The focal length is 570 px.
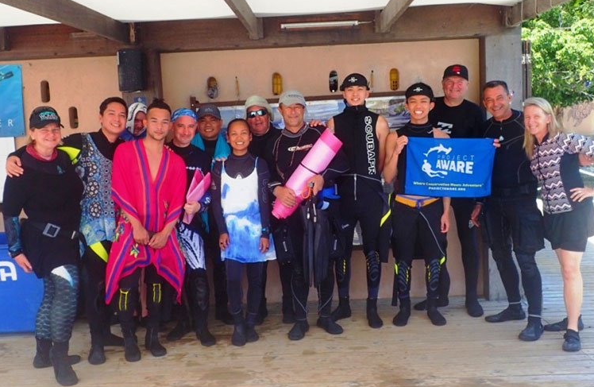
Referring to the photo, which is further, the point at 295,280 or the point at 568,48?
the point at 568,48

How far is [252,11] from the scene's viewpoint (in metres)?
4.68

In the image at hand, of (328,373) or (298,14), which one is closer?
(328,373)

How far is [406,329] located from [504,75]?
7.84ft

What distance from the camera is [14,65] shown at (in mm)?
5238

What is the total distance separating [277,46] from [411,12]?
1.22 m

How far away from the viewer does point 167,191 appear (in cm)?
396

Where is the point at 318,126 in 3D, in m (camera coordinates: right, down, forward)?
(0.16, -0.50, 4.29)

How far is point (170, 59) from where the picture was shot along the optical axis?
5202 millimetres

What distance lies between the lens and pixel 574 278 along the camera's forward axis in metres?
3.96

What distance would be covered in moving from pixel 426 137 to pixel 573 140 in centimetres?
104

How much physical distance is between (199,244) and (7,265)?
157 centimetres

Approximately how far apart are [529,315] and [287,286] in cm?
187

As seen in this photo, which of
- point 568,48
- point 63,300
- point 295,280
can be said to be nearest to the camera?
point 63,300

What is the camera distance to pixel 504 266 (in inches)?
176

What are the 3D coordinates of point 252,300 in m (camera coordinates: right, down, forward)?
(-0.34, 0.81, 4.28)

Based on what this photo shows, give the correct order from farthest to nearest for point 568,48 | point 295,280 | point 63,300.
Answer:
point 568,48, point 295,280, point 63,300

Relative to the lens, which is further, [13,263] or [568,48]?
[568,48]

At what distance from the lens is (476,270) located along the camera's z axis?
4820 millimetres

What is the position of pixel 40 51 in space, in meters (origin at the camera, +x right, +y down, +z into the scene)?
(-2.27, -1.26, 5.05)

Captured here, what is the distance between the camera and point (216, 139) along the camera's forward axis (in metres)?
4.62

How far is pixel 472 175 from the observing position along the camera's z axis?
4400 mm

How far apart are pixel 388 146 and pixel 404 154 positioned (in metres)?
0.16
